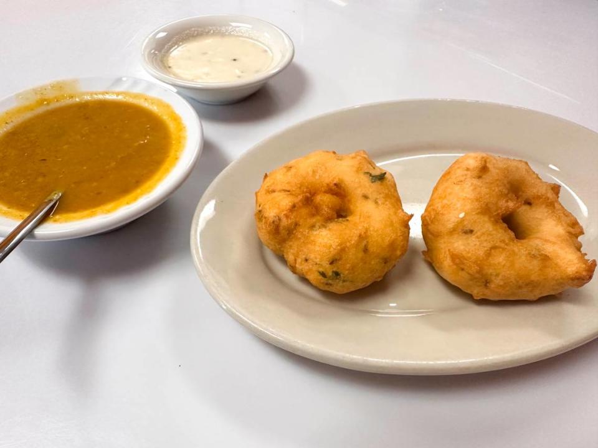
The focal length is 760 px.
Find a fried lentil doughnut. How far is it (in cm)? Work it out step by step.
Location: (332, 219)
Opposite edges: (261, 186), (405, 252)
Size in pixels = sqrt((405 - 261)^2 + (252 - 186)^2) = 158 px
Physical size: about 7.4 cm
Depth = focal length * physical size / size in pixels = 760 * 7.4 / 158 = 35.6 cm
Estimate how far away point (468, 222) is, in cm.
35.0
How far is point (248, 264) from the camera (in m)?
0.357
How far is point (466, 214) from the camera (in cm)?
35.2
